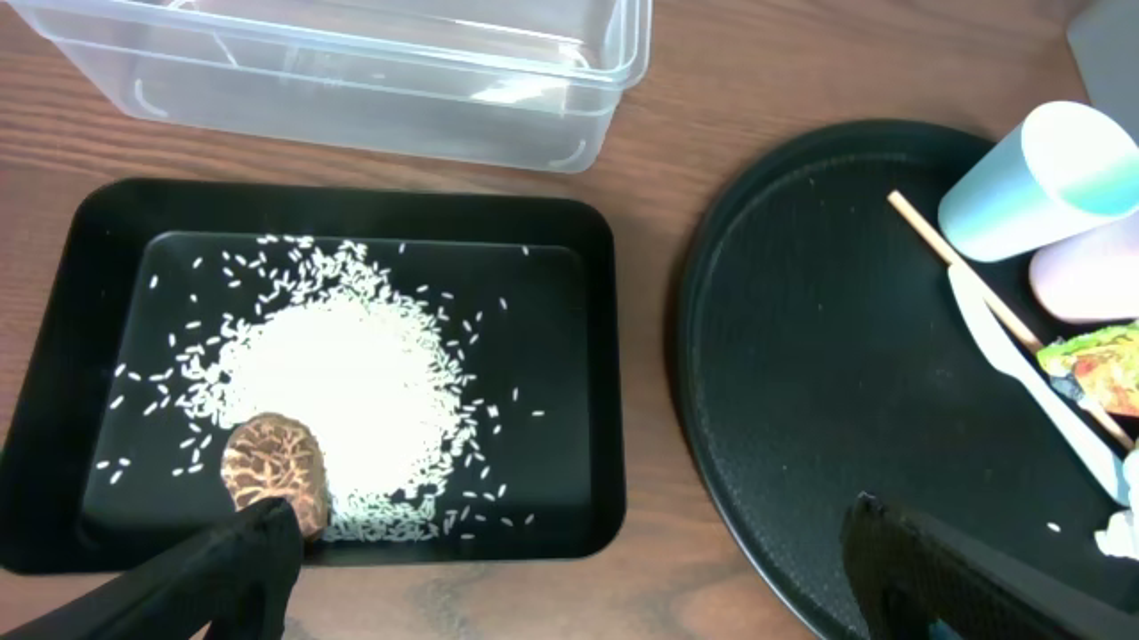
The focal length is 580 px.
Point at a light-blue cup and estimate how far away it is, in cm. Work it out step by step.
Pixel: (1070, 152)
Edge pixels: (1018, 126), (1058, 240)
Span in the image = sqrt((1058 - 1018)^2 + (240 - 126)^2) = 121 px
True span: about 7.1 cm
Depth = focal length * true span / span in the image = 580 * 7.1 / 121 = 34.0 cm
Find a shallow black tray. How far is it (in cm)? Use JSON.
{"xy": [844, 399], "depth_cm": 34.4}
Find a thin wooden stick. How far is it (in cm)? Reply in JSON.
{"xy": [915, 219], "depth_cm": 38.9}
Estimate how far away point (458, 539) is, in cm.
29.0
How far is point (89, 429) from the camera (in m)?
0.280
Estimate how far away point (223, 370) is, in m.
0.300
